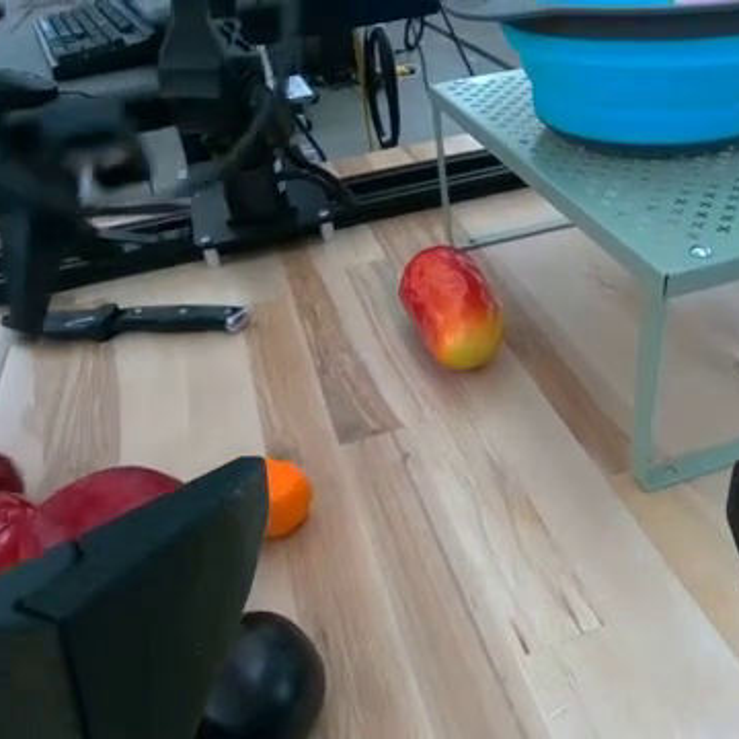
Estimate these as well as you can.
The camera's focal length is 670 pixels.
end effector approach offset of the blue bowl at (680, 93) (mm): 253
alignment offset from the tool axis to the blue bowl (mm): 105 right; 70 up
